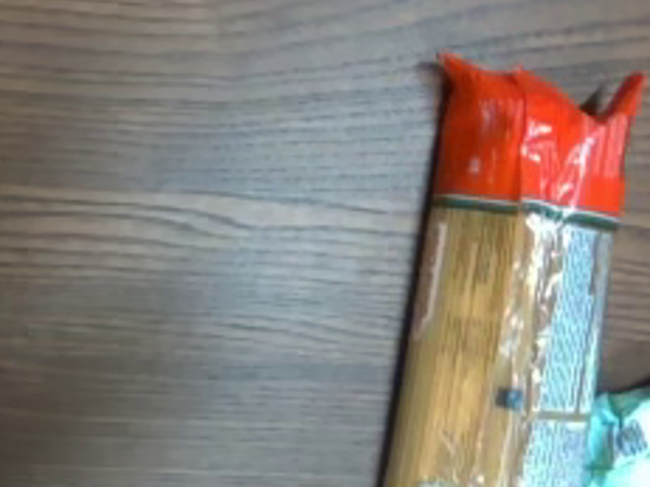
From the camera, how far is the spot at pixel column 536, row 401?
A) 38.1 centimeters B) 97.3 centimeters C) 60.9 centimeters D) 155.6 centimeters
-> A
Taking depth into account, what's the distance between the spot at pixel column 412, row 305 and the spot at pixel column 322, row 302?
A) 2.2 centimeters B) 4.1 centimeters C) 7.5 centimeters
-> B
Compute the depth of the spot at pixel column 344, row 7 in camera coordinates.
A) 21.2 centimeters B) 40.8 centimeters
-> B
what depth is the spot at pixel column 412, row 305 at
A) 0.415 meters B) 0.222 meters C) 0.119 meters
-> A
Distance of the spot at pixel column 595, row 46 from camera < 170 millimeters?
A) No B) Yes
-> A
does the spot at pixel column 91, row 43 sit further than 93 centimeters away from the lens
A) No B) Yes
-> A
